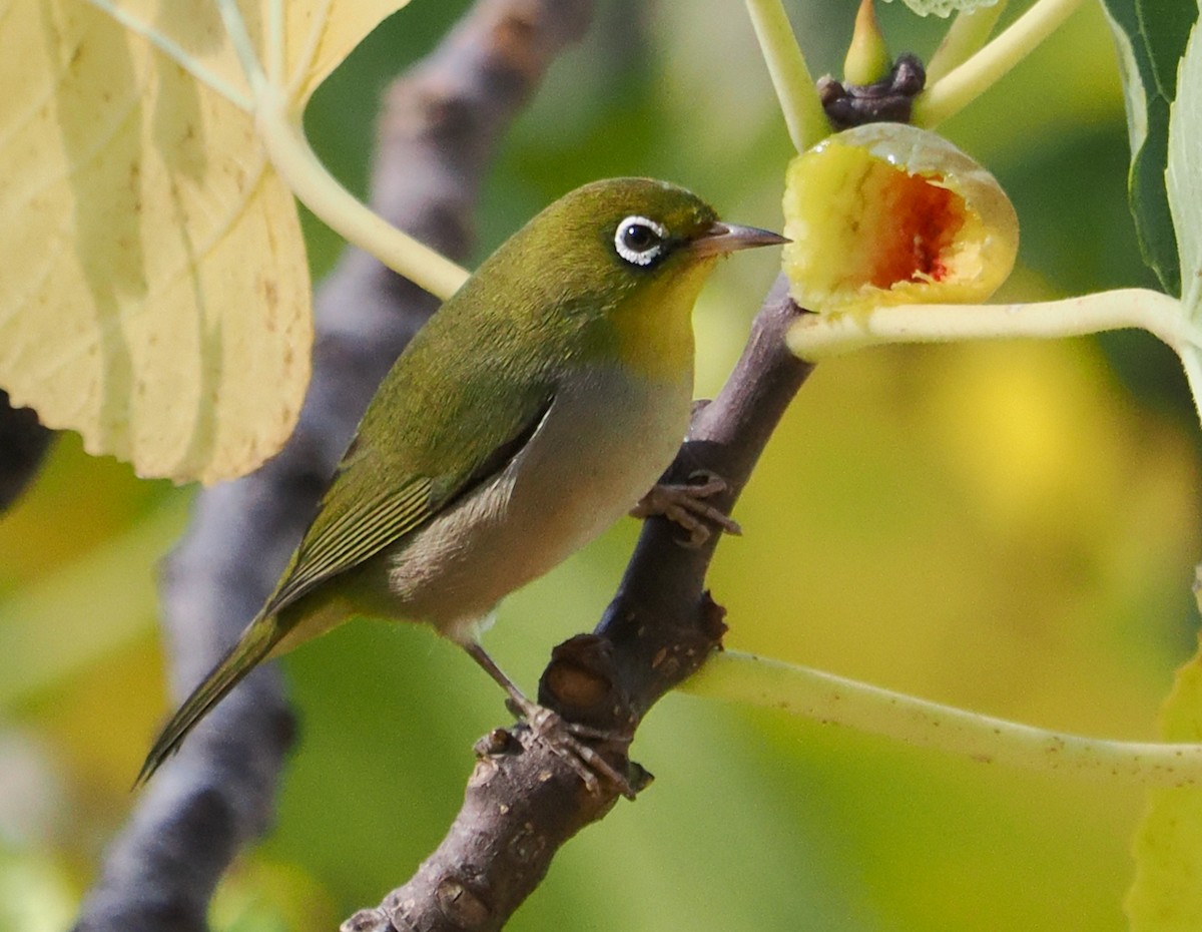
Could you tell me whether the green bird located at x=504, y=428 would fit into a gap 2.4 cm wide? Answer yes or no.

no

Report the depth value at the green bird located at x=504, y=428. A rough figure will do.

About 28 cm from the camera.

